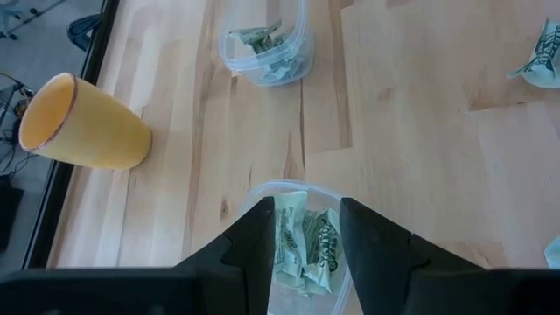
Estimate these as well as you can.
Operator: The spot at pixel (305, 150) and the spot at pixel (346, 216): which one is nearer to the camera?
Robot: The spot at pixel (346, 216).
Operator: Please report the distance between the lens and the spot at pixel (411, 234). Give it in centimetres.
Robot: ~7.5 centimetres.
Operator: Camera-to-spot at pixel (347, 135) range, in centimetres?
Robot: ~24.4 centimetres.
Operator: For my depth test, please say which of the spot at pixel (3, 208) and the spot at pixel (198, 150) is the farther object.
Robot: The spot at pixel (3, 208).
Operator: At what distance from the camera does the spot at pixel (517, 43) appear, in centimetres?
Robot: ~20.9 centimetres.
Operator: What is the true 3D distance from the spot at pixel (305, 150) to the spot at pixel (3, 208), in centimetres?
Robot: ~269.0 centimetres.
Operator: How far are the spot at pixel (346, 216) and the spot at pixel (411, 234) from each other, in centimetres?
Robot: ~2.5 centimetres.
